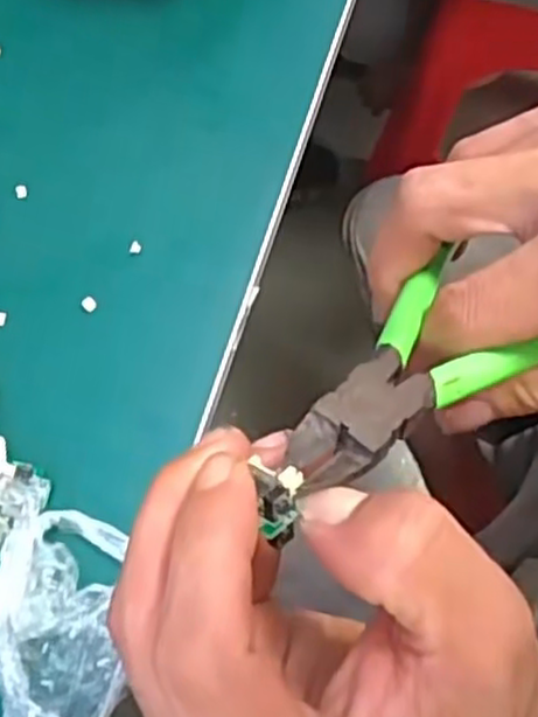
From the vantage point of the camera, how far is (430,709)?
7.72 inches

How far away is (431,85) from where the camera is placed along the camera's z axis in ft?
3.24

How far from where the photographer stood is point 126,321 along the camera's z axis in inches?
15.31

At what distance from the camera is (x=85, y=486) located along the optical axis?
363mm

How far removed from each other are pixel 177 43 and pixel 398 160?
2.315 ft

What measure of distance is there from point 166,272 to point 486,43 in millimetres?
626

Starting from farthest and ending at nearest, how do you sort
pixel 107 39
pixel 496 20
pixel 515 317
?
1. pixel 496 20
2. pixel 107 39
3. pixel 515 317

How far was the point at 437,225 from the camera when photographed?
237 mm

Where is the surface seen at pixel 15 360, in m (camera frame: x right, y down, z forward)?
(-0.117, 0.000, 0.374)

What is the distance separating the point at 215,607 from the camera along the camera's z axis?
178 mm

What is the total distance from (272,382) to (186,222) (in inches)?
26.21

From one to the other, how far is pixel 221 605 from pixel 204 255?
0.25 m

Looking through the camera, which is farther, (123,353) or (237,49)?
(237,49)

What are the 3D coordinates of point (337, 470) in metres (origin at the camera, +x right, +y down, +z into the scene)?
(0.016, 0.026, 0.212)

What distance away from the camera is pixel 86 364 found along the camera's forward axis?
0.38m

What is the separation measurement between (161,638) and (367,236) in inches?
20.09

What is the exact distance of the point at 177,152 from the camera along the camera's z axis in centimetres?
41.9

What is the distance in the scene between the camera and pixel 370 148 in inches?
46.77

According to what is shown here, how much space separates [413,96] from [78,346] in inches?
30.41

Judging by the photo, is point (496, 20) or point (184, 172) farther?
point (496, 20)

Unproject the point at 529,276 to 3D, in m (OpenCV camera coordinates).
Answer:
(0.067, -0.023, 0.218)

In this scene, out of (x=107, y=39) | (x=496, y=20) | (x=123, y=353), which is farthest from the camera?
(x=496, y=20)

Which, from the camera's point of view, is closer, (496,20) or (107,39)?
(107,39)
